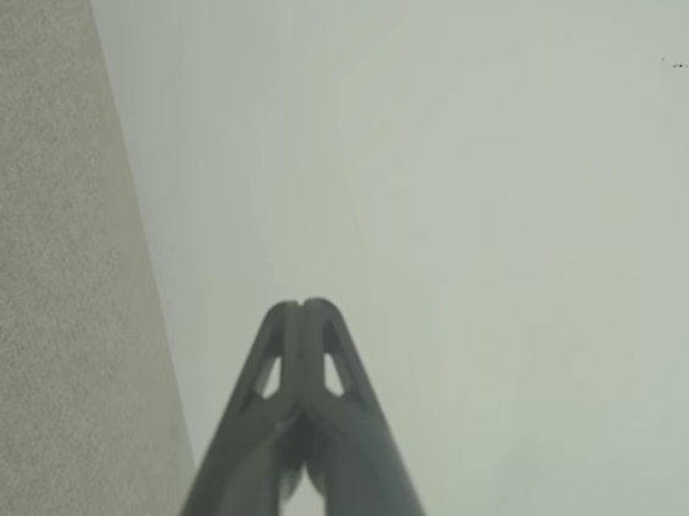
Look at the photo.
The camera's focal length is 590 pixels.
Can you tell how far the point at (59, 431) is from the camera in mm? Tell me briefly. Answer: The point at (59, 431) sits about 271mm away.
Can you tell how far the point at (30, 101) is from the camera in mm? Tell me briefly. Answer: The point at (30, 101) sits about 247mm away.
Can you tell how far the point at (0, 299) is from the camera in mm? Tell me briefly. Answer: The point at (0, 299) sits about 226mm away.
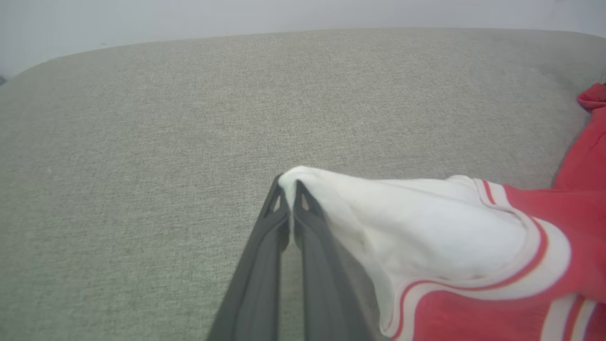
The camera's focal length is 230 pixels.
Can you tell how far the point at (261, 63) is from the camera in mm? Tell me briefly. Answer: The point at (261, 63) sits about 274mm away.
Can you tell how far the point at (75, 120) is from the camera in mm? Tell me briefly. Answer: The point at (75, 120) sits about 213mm away.
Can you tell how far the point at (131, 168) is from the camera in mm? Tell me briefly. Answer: The point at (131, 168) sits about 175mm away.
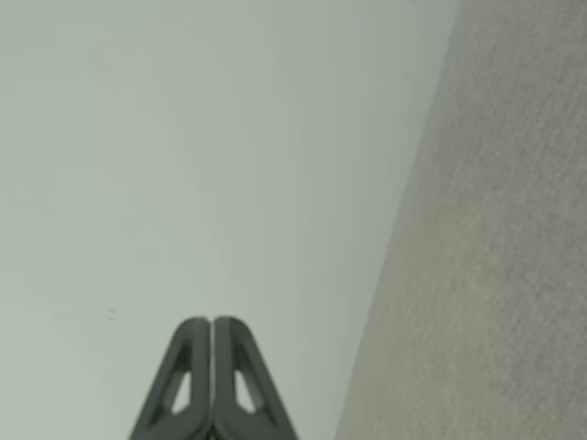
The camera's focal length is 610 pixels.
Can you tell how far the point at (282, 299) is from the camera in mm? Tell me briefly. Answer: The point at (282, 299) sits about 702mm away.
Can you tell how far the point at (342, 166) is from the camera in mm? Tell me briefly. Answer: The point at (342, 166) sits about 645mm away.
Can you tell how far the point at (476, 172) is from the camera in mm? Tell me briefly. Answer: The point at (476, 172) sits about 299mm away.
